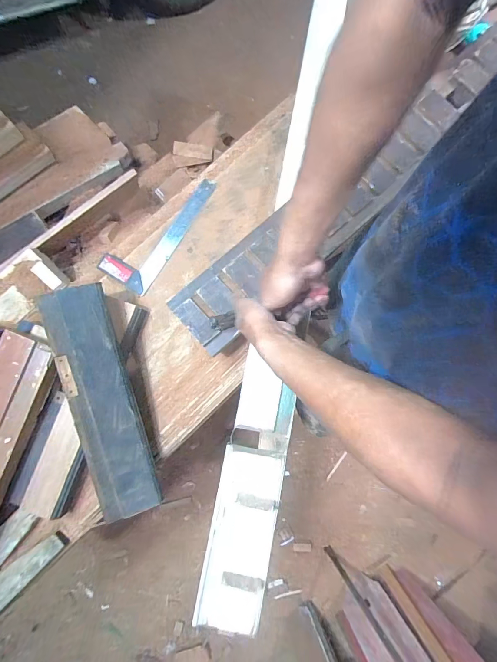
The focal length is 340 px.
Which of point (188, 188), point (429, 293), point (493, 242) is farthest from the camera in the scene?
point (188, 188)

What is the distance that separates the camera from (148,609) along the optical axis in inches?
47.11

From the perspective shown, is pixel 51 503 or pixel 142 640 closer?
pixel 51 503

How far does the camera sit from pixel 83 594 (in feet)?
4.025

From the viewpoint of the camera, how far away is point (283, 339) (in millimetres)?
411

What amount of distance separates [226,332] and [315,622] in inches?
45.23

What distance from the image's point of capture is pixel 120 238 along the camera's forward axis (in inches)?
33.61

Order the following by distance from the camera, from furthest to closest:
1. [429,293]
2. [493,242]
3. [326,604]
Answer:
[326,604] → [429,293] → [493,242]

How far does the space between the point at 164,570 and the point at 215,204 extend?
126.9 cm

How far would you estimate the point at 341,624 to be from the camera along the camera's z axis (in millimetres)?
1152

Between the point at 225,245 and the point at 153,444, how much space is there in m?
0.455

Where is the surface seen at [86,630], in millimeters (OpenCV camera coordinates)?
(-580, 1077, 1204)

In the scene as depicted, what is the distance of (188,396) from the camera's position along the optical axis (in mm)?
711

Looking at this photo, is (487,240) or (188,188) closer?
(487,240)

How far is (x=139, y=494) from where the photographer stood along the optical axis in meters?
0.632

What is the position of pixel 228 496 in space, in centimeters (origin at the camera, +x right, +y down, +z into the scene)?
(-3.8, 31.0, 62.8)

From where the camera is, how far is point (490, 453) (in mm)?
241

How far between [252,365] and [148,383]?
0.226 metres

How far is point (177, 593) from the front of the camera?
1201 millimetres

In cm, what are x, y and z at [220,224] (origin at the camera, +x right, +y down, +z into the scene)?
(-6.4, -23.8, 75.1)

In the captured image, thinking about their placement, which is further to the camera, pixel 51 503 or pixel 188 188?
pixel 188 188

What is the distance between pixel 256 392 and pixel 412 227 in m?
0.456

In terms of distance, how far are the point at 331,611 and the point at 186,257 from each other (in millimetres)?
1290
